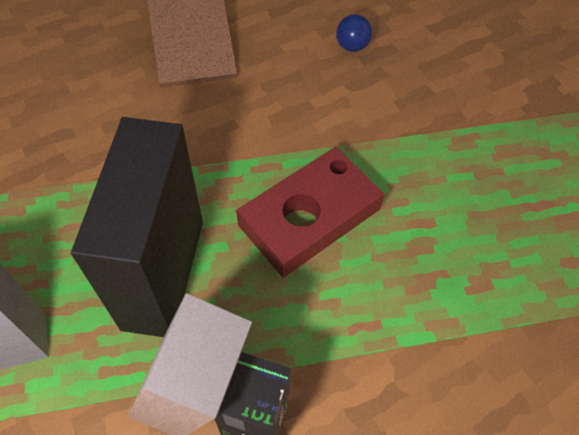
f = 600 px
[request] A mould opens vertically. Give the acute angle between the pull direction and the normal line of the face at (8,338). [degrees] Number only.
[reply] 90
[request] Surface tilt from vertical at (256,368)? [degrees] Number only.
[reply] 90
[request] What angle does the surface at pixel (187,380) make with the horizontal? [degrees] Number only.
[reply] 17
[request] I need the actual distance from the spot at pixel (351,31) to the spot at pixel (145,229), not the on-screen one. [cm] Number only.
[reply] 36.4
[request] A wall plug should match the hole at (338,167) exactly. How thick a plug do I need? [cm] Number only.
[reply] 1.7
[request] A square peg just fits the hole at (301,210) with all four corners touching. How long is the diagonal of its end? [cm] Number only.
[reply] 3.4
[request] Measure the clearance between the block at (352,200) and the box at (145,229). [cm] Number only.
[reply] 3.2
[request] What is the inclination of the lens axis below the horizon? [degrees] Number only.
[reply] 59
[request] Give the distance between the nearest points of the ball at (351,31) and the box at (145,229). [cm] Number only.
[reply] 25.7
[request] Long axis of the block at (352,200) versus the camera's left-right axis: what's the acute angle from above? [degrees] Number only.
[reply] 38
